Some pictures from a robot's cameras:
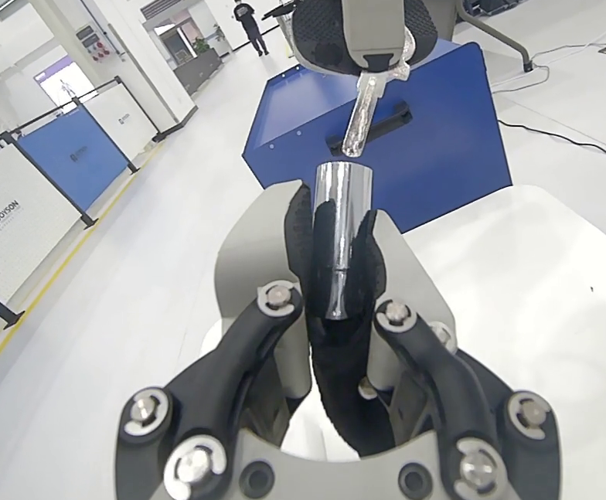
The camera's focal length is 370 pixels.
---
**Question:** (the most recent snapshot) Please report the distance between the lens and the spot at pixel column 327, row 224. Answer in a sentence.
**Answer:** Along the camera's viewing axis, the spot at pixel column 327, row 224 is 4.5 in out.

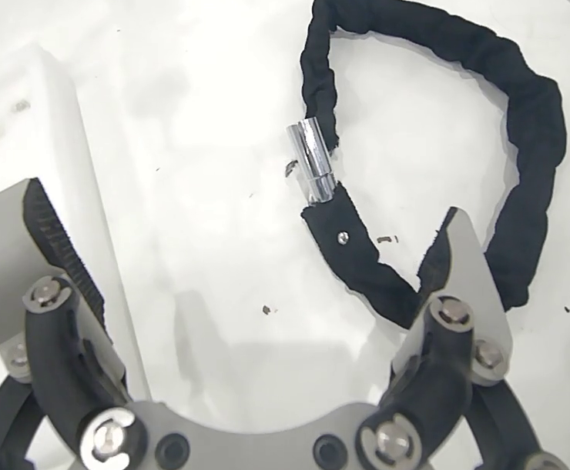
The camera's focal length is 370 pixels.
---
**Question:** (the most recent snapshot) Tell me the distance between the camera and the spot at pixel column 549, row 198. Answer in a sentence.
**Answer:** The estimated depth of the spot at pixel column 549, row 198 from the camera is 8.0 in.

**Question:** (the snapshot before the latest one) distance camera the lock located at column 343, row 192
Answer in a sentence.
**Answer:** The lock located at column 343, row 192 is at a depth of 4.5 in.

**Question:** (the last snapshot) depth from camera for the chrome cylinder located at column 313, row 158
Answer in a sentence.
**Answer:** The distance between the camera and the chrome cylinder located at column 313, row 158 comes out to 8.6 in.

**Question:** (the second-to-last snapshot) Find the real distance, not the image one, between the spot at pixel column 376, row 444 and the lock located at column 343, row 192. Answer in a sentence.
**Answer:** Going straight from the spot at pixel column 376, row 444 to the lock located at column 343, row 192 covers 3.0 in.

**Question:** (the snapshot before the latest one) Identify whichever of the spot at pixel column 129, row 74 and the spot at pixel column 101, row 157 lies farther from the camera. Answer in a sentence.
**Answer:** Comparing how far the spot at pixel column 129, row 74 and the spot at pixel column 101, row 157 are from the camera, the farther is the spot at pixel column 129, row 74.

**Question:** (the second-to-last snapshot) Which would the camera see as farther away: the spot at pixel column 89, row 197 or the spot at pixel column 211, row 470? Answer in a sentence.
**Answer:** Between the spot at pixel column 89, row 197 and the spot at pixel column 211, row 470, the one lying at greater depth is the spot at pixel column 89, row 197.

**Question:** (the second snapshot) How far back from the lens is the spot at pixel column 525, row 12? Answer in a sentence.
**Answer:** From the lens, the spot at pixel column 525, row 12 is about 10.5 in away.

